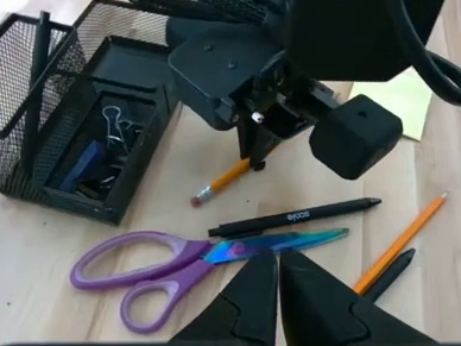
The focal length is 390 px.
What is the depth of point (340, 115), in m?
0.241
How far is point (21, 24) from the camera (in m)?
0.281
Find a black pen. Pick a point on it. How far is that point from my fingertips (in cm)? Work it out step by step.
Where the fingertips would meet: at (278, 263), depth ≈ 11.0 cm
Black pen: at (246, 227), depth ≈ 30.2 cm
Ahead = object depth - fingertip depth = 30.2 - 11.0 = 19.2 cm
Right of the fingertips ≈ -0.8 cm
Down from the fingertips ≈ 0.6 cm
Straight-line distance = √(ahead² + right² + down²) = √(19.2² + (-0.8)² + 0.6²) = 19.2 cm
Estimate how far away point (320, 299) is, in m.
0.073
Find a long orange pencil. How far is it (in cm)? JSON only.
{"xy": [371, 276], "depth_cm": 28.7}
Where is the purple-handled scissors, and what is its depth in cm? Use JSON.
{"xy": [172, 276], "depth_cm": 27.8}
